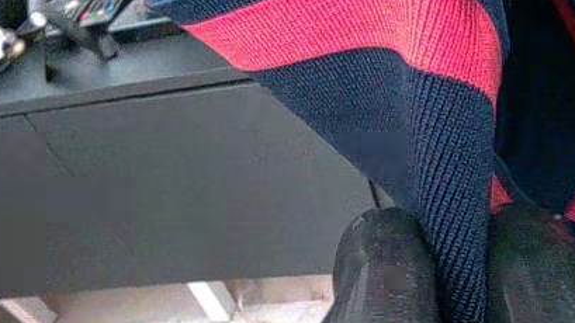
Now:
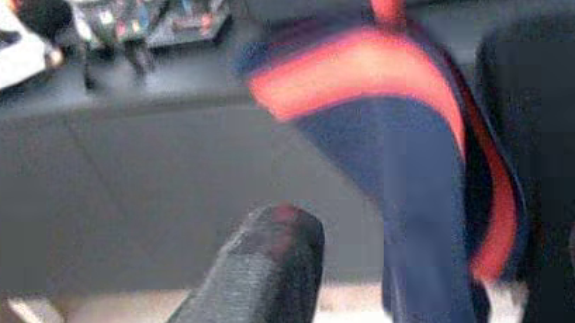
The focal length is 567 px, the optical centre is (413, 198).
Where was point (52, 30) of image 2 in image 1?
[14, 19]
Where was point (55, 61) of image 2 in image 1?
[16, 51]
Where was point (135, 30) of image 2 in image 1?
[99, 14]
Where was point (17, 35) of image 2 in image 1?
out of view
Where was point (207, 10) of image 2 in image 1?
out of view
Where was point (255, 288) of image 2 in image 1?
on the gripper
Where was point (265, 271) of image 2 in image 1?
on the gripper
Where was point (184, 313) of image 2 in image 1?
on the gripper
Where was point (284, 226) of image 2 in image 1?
on the gripper
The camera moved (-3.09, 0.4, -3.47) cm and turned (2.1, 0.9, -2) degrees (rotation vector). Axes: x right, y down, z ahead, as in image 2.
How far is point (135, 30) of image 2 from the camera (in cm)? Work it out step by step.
Same point in image 1: (99, 14)
Lens distortion: small
Corrected for the turn = (99, 14) rotated by (-2.1, -0.9, 2) degrees = (97, 24)
Parallax in x = 97 - 135 = -38 px
Pixels from centre = 97 - 413 = -316 px
Depth = (focal length * move right - pixels from centre * move ahead) / parallax = (567 * (-3.09) - (-316) * (-3.47)) / (-38) = (-1752.03 - 1096.52) / (-38) = -2848.55 / (-38) = 75.0 cm
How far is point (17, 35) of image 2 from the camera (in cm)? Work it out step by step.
Same point in image 1: out of view, so can't triangulate
Depth by eye: about 77.7 cm
